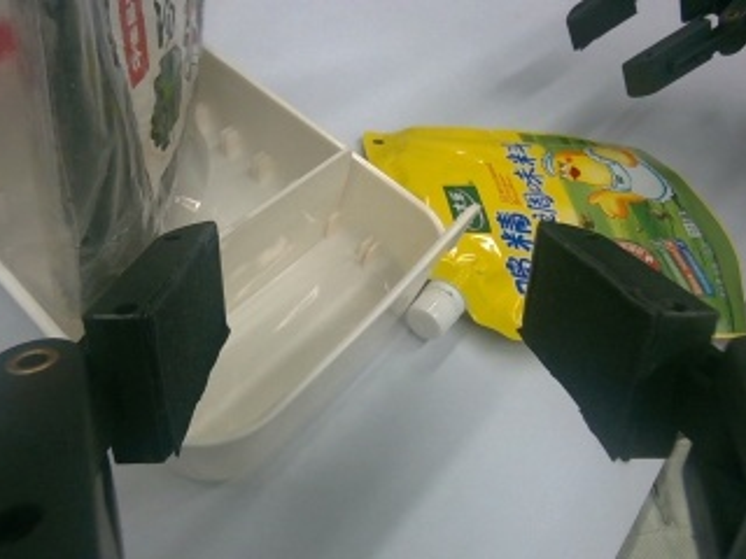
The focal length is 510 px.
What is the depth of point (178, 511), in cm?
18.3
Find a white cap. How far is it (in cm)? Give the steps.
Pixel: (437, 308)
Opposite edges: (414, 330), (455, 288)
Size in the image = sqrt((455 - 414)**2 + (330 - 288)**2) = 59 px
True size ~ 2.6 cm
Distance from the camera = focal length * true size / size in the image = 510 * 2.6 / 59 = 22.5 cm
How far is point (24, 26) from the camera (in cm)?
9.6
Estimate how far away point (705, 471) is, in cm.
6.8
